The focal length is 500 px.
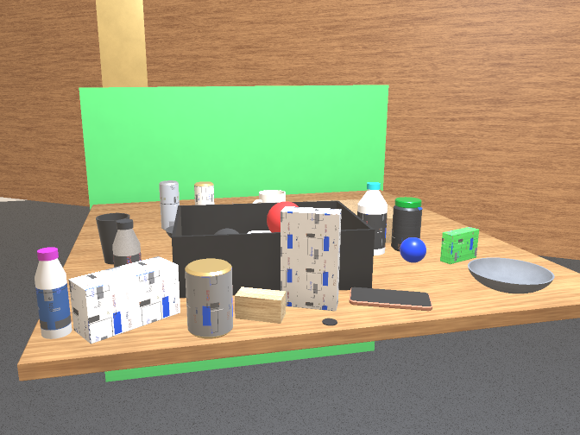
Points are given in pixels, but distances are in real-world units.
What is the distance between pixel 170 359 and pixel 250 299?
16.3 cm

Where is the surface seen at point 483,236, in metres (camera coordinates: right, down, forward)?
(0.504, 0.051, 1.355)

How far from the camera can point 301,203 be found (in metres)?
1.191

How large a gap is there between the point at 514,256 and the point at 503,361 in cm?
107.3

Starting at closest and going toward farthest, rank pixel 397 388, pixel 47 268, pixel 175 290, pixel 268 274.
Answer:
pixel 47 268 → pixel 175 290 → pixel 268 274 → pixel 397 388

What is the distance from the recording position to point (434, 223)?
147.9 centimetres

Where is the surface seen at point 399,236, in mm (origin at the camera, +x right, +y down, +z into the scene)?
(256, 44, 1210)

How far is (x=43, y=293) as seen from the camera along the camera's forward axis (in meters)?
0.747

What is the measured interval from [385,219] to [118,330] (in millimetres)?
659

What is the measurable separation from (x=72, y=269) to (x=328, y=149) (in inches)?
42.55

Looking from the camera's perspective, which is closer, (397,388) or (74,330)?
(74,330)

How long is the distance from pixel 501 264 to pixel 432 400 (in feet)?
3.027

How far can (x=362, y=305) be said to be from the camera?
91.3 centimetres

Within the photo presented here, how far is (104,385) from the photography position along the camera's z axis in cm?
183.6

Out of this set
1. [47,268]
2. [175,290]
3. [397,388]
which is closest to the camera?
[47,268]

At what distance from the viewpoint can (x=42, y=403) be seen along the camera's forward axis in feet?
5.632

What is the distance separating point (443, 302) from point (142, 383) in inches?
52.17

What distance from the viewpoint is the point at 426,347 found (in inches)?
86.07

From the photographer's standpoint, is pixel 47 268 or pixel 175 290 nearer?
pixel 47 268

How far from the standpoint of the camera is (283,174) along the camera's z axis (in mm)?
1855

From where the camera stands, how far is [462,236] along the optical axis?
114.2cm

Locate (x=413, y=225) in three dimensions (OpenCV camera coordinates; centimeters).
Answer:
(28.7, 1.9, 119.7)

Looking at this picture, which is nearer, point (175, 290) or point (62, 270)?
point (62, 270)
